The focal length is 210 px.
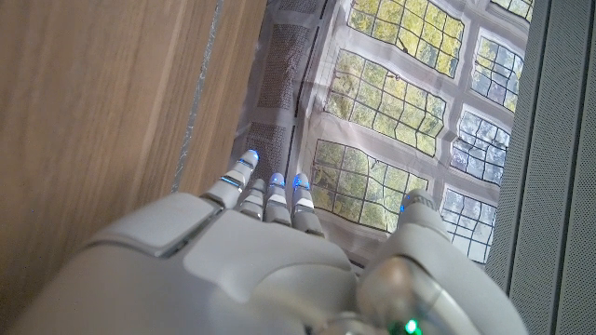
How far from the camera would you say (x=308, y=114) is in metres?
0.52

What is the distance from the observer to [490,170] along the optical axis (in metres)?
0.64

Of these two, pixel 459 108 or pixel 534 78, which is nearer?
pixel 459 108

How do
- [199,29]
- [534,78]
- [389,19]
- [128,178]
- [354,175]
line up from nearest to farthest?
[128,178] → [199,29] → [354,175] → [389,19] → [534,78]

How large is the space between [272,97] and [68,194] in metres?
0.45

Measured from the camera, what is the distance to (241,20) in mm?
396

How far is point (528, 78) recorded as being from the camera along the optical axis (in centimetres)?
124.2

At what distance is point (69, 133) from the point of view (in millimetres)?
128

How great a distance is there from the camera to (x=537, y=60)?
123.5 centimetres

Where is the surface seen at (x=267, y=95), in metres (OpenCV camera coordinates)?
(-0.088, -0.190, 0.534)

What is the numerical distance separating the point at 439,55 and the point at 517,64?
293 mm

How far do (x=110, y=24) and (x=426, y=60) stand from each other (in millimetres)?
680

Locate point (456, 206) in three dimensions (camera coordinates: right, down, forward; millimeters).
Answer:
(449, 84, 599)

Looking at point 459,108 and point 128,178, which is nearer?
point 128,178

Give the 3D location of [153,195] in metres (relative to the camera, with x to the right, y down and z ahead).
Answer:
(-0.167, 0.022, 0.232)

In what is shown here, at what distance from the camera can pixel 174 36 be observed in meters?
0.21

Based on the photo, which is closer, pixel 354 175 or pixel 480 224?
pixel 354 175

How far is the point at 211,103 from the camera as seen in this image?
340mm

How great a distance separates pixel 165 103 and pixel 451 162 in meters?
0.70

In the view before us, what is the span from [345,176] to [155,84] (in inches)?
15.80

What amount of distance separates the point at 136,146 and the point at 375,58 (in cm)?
55.5

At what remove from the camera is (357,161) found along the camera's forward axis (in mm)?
502

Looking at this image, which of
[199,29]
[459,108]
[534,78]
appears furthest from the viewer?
[534,78]
